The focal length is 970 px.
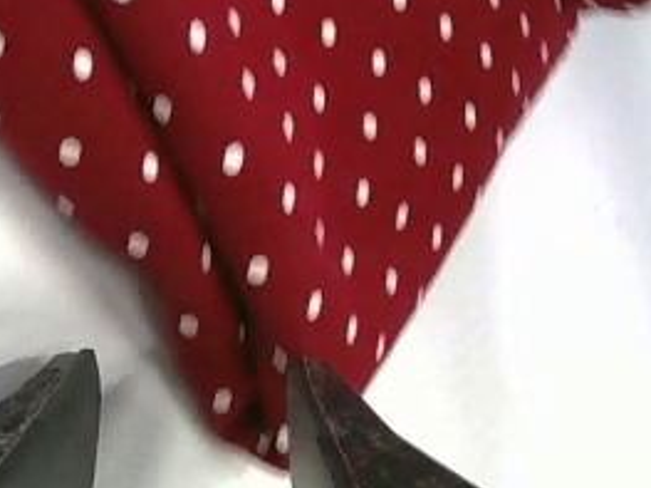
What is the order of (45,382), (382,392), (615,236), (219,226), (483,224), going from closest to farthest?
(45,382), (219,226), (382,392), (483,224), (615,236)

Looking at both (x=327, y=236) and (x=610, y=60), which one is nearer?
(x=327, y=236)

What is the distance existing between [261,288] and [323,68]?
0.044 meters

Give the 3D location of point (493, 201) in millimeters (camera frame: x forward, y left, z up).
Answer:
(235, -39, 10)

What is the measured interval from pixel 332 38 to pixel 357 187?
0.089 ft

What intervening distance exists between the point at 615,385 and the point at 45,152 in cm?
19.9

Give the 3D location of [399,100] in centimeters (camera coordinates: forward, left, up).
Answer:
(19.0, -1.4, 2.8)

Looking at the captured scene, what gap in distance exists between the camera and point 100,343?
140mm

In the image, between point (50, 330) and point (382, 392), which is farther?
point (382, 392)

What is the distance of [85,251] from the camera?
0.139 m

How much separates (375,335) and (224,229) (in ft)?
0.147

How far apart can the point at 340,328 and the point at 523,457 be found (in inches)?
3.46

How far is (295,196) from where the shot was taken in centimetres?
15.6

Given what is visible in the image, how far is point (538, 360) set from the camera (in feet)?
0.803

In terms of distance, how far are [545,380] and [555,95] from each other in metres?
0.077

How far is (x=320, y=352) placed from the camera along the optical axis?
0.539 ft

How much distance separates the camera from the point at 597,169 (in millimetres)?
283

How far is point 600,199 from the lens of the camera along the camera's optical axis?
0.927 ft

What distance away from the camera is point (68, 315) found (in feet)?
0.445

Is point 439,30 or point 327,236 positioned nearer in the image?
point 327,236

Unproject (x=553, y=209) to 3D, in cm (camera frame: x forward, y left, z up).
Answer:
(25.9, -5.8, 0.9)

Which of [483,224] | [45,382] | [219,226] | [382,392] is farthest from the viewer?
[483,224]

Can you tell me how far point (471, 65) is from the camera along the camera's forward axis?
0.683 feet
